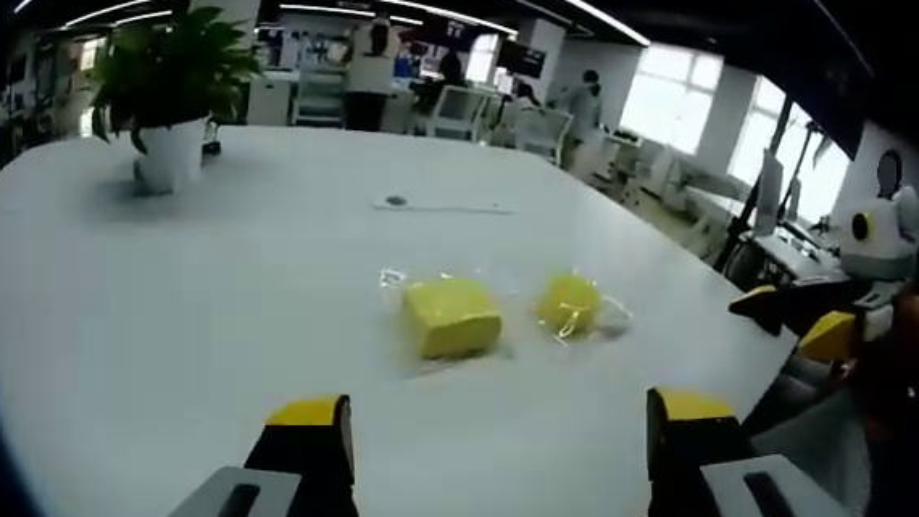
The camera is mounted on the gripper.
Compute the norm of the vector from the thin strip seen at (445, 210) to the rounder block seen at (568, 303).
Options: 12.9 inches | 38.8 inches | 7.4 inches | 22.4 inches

12.9 inches

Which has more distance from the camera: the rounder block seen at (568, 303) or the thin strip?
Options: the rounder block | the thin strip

the thin strip

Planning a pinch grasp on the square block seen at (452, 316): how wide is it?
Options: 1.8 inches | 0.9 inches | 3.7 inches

3.7 inches

